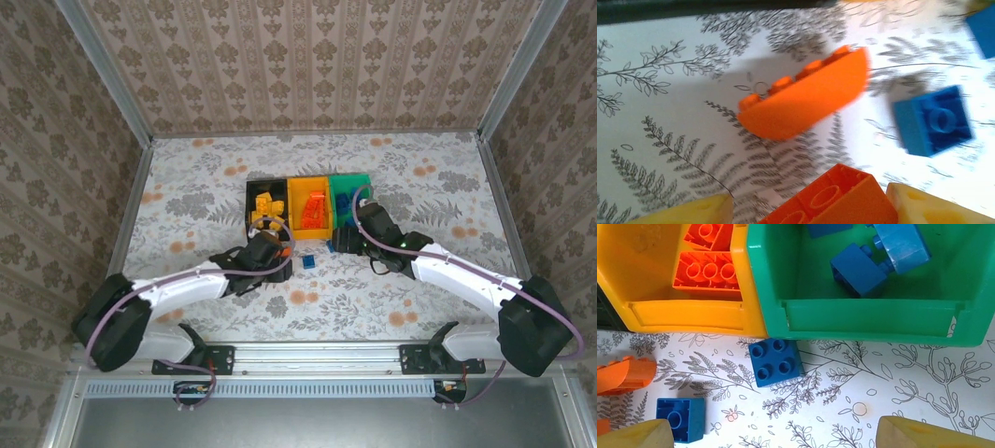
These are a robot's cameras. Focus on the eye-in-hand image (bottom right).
Gripper vs the green bin at (x=861, y=307) in the camera picture: move up or move down to point straight at it?
Up.
What translation, sideways and vertical only, points the jaws at the orange-yellow bin at (x=649, y=248)?
10.2 centimetres to the left and 3.3 centimetres up.
How far does the TCP still need to travel forward to reach the level of the green bin at (x=861, y=307)?
Roughly 7.4 centimetres.
How far forward must the end effector still travel before its fingertips draw level with the orange-yellow bin at (x=649, y=248)?
Roughly 16.5 centimetres.
How much do the fingers need to go left or right to get in line with the green bin at (x=861, y=307)?
5.0 centimetres to the right.
Along the approach direction, how far must the gripper still advance to reach the blue four-stud lego at (x=776, y=362)?
Roughly 9.2 centimetres.
L/R offset to the blue four-stud lego at (x=776, y=362) from the tips?
0.3 centimetres to the right.
